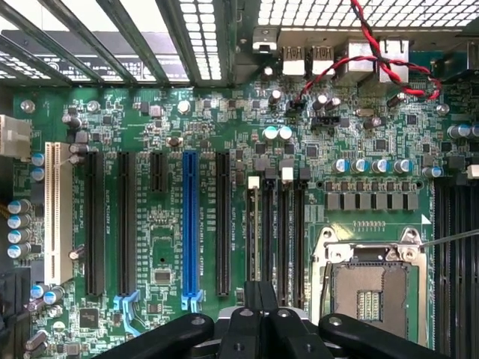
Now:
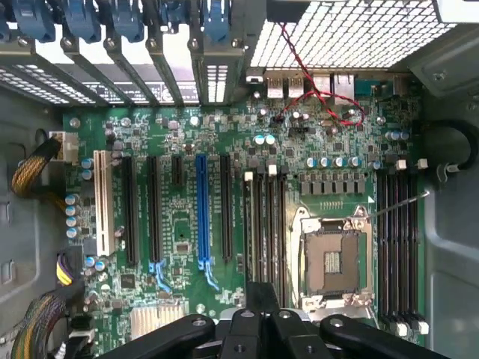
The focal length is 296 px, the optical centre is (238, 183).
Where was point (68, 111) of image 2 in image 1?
[21, 91]
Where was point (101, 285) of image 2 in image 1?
[53, 322]
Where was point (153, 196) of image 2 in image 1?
[123, 205]
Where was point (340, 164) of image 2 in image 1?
[383, 168]
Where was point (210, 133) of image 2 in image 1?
[205, 123]
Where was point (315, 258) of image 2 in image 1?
[345, 298]
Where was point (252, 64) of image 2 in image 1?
[261, 21]
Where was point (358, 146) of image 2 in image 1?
[409, 145]
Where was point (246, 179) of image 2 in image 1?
[250, 186]
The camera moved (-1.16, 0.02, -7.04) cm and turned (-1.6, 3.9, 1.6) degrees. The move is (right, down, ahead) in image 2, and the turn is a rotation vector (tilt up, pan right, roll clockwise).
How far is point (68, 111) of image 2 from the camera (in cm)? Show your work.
Same point in image 1: (21, 91)
Lens distortion: small
Without the rotation = (21, 91) rotated by (1.6, -3.9, -1.6) degrees = (-17, 83)
Parallax in x = -17 − 68 = -85 px
Pixels from centre = -17 − 238 = -255 px
Depth = (focal length × move right − pixels from centre × move ahead) ÷ parallax = (296 × (-1.16) − (-255) × (-7.04)) ÷ (-85) = (-343.36 − 1795.2) ÷ (-85) = -2138.56 ÷ (-85) = 25.2 cm
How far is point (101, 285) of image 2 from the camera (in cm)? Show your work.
Same point in image 1: (53, 322)
Lens distortion: small
Without the rotation = (53, 322) rotated by (1.6, -3.9, -1.6) degrees = (30, 324)
Parallax in x = 30 − 101 = -71 px
Pixels from centre = 30 − 238 = -208 px
Depth = (focal length × move right − pixels from centre × move ahead) ÷ parallax = (296 × (-1.16) − (-208) × (-7.04)) ÷ (-71) = (-343.36 − 1464.32) ÷ (-71) = -1807.68 ÷ (-71) = 25.5 cm
